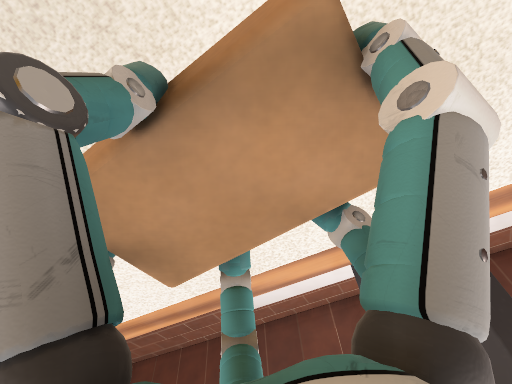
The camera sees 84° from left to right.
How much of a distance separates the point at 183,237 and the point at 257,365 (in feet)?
0.216

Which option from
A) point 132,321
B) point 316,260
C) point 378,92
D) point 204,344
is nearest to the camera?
point 378,92

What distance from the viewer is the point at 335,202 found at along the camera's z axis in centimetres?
12.3

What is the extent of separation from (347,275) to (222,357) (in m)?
1.717

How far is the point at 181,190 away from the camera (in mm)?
115

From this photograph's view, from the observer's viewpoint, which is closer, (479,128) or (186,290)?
(479,128)

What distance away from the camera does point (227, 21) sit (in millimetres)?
213

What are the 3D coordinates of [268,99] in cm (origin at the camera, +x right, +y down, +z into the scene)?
(0.4, -3.0, 9.3)

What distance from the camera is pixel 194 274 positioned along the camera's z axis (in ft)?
0.494

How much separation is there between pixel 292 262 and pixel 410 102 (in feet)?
1.213

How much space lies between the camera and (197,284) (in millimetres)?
425

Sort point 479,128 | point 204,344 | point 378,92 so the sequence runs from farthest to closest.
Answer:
point 204,344 > point 378,92 > point 479,128

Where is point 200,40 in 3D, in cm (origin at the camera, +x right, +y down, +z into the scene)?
(-4.3, -11.7, 22.0)

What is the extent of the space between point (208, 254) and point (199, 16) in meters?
0.175

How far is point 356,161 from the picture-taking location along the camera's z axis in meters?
0.110

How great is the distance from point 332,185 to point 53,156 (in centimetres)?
9.5

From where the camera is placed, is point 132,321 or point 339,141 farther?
point 132,321

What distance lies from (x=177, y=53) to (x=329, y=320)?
6.292 feet

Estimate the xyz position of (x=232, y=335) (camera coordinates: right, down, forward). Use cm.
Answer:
(-1.1, 7.0, 14.0)

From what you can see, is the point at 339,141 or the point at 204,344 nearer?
the point at 339,141

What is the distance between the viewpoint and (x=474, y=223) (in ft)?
0.150

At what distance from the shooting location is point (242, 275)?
156 mm

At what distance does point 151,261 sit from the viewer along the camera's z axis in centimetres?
14.2
